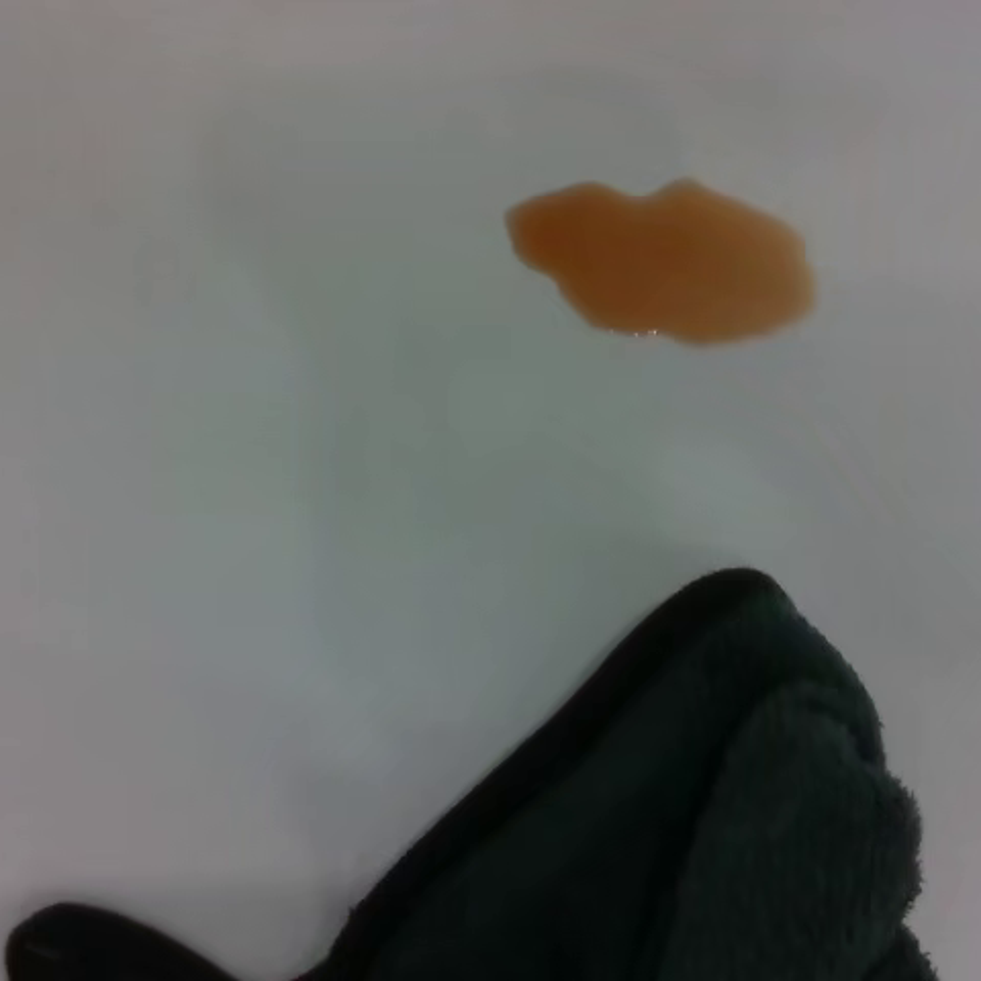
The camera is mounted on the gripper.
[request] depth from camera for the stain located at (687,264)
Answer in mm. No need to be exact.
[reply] 260 millimeters
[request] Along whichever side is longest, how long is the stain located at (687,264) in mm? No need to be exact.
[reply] 56 millimeters
